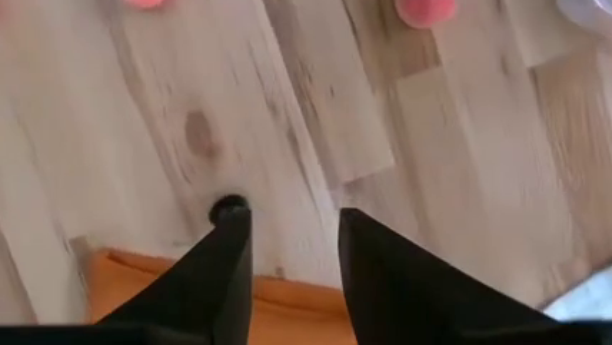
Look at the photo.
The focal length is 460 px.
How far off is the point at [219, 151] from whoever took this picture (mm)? 293 mm
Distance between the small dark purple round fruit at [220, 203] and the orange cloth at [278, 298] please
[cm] 7.1 cm
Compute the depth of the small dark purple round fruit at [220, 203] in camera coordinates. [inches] 11.7 in
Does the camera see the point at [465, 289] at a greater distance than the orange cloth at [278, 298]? no
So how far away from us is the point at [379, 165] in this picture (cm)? 29.4 cm
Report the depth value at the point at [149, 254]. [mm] 303 mm
